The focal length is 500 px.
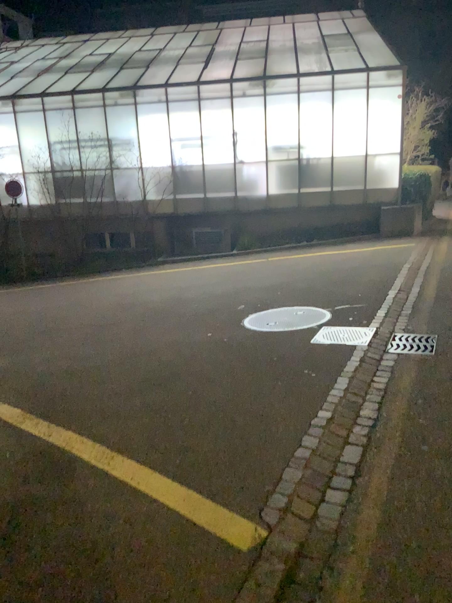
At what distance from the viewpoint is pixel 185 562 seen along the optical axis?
2.01 meters

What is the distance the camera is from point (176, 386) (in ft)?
12.8

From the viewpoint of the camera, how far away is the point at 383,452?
9.07ft

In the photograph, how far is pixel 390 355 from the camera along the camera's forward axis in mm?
4191

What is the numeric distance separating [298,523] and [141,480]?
85 cm

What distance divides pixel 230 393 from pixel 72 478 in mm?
1300

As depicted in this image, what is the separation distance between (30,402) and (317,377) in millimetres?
2212

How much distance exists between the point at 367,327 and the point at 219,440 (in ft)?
8.07

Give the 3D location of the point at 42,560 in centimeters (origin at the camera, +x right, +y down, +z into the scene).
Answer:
(-76, 110, 208)

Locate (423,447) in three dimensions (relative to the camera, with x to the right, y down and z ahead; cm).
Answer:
(110, 84, 277)

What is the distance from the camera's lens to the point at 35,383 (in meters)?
4.31

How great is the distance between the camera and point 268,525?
221 centimetres

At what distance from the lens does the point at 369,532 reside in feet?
7.08

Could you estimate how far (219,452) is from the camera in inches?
111

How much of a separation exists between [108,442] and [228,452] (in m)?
0.77

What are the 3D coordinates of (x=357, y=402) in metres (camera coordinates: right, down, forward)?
(0.89, 0.72, 3.35)

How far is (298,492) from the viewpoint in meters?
2.44
